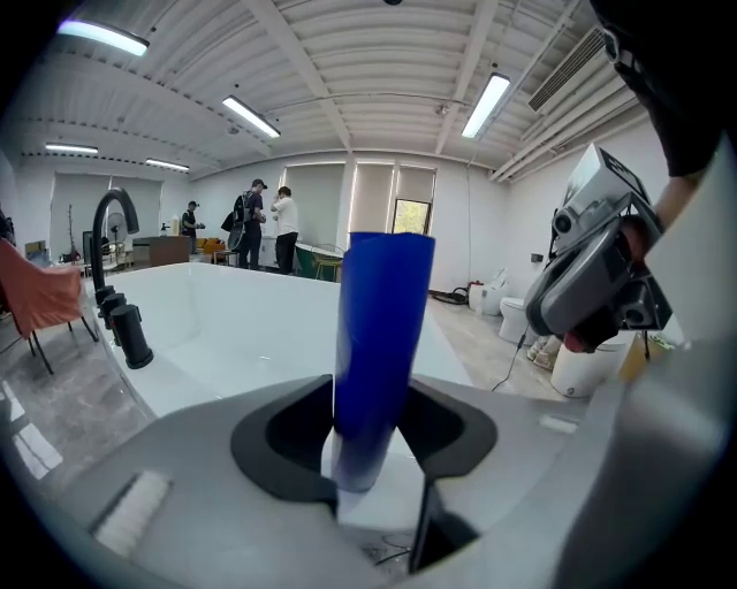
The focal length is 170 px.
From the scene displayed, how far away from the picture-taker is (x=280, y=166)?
3.404 meters

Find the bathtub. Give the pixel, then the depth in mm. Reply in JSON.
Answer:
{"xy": [219, 311], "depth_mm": 868}

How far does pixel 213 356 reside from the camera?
0.754 m

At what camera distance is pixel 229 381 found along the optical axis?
636mm

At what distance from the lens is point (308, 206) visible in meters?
3.619

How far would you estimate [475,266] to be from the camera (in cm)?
320.7

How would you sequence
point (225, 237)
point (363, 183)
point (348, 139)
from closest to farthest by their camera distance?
1. point (348, 139)
2. point (363, 183)
3. point (225, 237)

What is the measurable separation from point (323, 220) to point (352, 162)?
4.676 feet

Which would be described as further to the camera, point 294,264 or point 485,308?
point 294,264

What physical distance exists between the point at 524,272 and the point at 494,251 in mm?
895

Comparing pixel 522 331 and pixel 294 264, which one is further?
pixel 294 264

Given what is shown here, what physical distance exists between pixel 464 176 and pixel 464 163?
300 millimetres

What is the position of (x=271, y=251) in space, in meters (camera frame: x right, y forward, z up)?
(-1.956, 3.346, 0.849)

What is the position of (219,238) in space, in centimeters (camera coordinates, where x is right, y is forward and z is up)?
(-407.6, 394.2, 149.4)

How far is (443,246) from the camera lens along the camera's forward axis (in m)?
3.307

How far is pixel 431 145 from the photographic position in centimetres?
260.6

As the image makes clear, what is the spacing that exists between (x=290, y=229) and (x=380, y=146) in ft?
7.734

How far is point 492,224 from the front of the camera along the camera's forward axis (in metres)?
2.965

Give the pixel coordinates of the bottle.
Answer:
(380,345)
